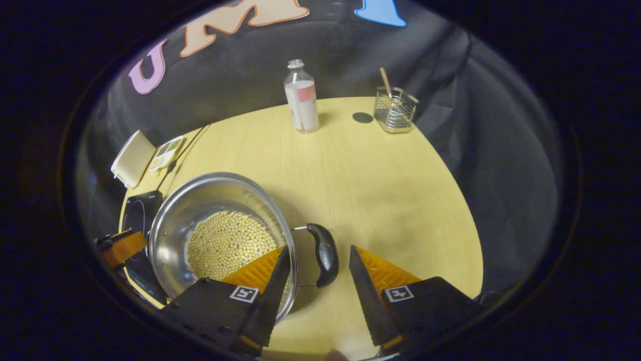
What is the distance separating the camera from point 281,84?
1.236ft

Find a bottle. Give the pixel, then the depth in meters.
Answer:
(301, 98), 0.271 meters

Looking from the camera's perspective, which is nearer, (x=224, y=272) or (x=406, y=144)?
(x=224, y=272)

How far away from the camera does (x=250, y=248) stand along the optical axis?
0.201 metres

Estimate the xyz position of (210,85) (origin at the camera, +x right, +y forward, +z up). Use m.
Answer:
(-0.338, 0.305, 0.341)

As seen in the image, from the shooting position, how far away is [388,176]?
0.936ft

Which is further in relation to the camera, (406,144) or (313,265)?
(406,144)

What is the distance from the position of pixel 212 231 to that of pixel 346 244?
0.720 ft

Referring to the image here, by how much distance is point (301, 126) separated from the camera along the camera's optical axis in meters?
0.336

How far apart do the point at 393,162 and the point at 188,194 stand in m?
0.386

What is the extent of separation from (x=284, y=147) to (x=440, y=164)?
36.4 centimetres

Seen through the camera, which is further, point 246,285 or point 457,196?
point 457,196

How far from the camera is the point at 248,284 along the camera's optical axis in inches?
3.11

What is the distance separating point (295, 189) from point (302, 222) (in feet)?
0.221

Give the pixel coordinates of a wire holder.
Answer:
[395,111]

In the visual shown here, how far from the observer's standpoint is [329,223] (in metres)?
0.235

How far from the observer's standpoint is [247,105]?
413mm

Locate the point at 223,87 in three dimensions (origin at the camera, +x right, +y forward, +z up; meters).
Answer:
(-0.295, 0.327, 0.329)

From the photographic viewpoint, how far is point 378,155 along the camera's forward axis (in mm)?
316
